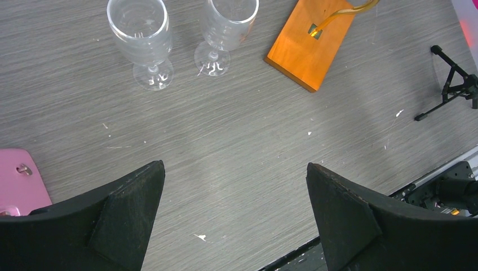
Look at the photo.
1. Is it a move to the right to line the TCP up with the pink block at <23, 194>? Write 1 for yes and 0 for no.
0
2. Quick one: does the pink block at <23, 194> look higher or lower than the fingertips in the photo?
In the photo, the pink block at <23, 194> appears lower than the fingertips.
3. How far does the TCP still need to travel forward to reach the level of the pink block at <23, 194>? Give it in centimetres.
Still 6.5 cm.
